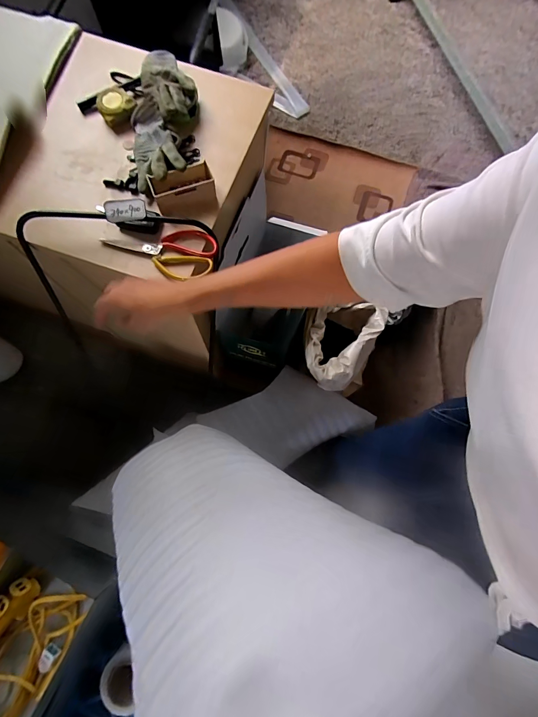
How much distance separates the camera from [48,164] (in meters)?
0.603

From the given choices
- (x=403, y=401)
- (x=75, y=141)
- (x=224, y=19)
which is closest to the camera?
(x=75, y=141)

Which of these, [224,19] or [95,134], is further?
[224,19]

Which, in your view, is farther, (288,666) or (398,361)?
(398,361)

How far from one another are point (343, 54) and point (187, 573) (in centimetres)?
247.4

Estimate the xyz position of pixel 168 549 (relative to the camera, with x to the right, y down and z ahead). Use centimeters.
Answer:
(-12.8, 24.5, 42.8)

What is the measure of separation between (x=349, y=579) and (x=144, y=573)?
247 millimetres

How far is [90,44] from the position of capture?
68.3 cm

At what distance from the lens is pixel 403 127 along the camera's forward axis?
167.2 centimetres

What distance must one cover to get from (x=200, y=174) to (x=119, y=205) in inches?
5.95

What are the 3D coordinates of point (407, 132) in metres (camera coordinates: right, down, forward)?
(0.693, -1.127, 1.669)

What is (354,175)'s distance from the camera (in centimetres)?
153.7

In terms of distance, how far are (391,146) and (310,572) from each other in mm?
1886

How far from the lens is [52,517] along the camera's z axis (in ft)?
2.670

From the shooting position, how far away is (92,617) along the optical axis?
924 millimetres

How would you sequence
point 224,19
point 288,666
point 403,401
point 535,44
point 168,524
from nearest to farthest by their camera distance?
point 288,666 < point 168,524 < point 403,401 < point 224,19 < point 535,44

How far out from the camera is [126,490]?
2.009ft

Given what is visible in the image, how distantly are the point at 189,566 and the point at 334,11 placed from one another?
274.7cm

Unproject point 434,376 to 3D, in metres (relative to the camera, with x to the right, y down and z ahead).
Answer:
(0.624, 0.069, 1.259)

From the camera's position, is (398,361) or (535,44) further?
(535,44)

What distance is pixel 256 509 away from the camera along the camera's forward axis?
466 mm

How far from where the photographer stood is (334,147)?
1589 millimetres

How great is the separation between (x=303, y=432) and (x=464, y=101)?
192.9cm
